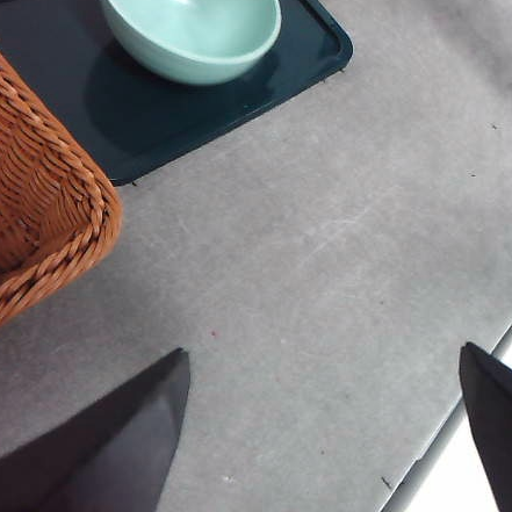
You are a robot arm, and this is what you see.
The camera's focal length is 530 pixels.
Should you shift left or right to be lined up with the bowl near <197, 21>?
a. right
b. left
b. left
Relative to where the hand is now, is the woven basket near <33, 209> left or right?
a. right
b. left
b. left
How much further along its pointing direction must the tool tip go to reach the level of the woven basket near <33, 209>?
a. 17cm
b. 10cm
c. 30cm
a. 17cm
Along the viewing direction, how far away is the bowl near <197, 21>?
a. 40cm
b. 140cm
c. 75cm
a. 40cm
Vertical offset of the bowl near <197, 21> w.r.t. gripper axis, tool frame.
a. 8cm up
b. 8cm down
a. 8cm up
